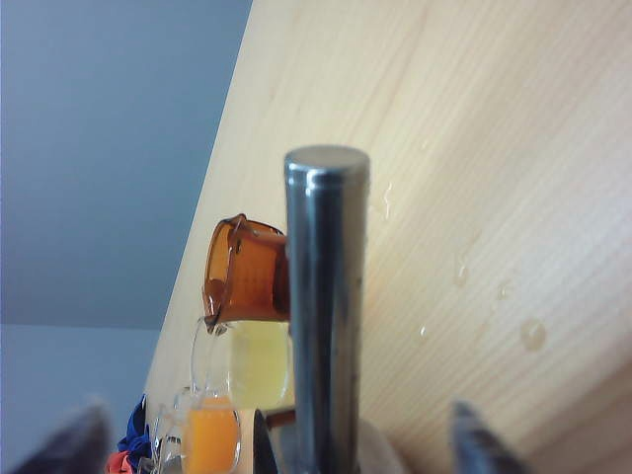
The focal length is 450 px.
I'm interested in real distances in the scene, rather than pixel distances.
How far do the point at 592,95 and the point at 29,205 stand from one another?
201.8 centimetres

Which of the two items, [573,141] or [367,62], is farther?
[367,62]

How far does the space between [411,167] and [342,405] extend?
4.58 inches

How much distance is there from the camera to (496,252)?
5.91 inches

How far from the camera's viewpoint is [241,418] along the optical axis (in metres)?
0.37

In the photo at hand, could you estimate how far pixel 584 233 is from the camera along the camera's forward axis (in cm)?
12.3

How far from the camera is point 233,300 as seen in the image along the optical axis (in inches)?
9.09

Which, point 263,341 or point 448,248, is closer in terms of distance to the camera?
point 448,248

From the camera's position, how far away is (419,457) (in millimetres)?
171

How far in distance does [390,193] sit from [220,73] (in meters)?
1.52

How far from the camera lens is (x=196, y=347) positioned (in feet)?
1.86

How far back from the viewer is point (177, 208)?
1.94 metres

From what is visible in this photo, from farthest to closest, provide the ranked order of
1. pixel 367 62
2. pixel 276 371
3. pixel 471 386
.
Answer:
1. pixel 276 371
2. pixel 367 62
3. pixel 471 386

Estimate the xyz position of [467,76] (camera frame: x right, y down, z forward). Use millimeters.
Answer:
(57, -62, 175)

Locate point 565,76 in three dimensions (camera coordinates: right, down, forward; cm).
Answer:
(7.3, -4.8, 13.6)

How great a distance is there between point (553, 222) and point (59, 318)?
2.51 metres

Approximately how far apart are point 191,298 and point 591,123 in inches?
23.75

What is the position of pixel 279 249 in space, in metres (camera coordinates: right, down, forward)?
(-0.023, 0.008, 0.248)

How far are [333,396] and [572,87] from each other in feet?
0.37

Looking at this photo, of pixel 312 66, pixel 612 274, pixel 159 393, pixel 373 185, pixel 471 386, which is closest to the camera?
pixel 612 274

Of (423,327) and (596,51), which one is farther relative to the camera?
(423,327)

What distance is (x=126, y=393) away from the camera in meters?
2.19

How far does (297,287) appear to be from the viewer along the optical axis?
0.345 feet
